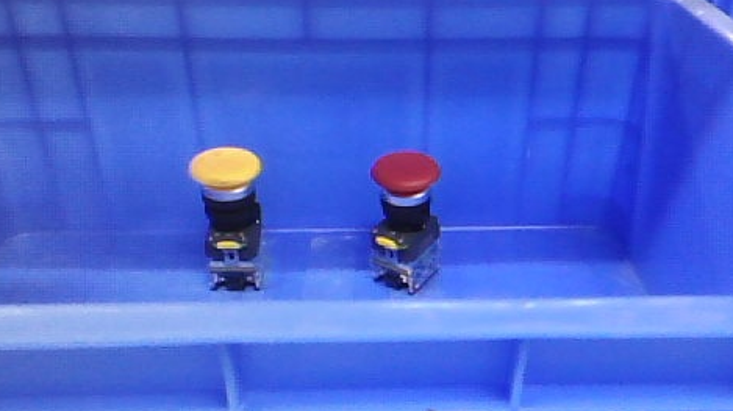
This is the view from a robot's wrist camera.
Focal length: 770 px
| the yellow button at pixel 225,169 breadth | 3.8 cm |
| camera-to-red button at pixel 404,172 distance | 42.7 cm |
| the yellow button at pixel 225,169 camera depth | 42.3 cm |
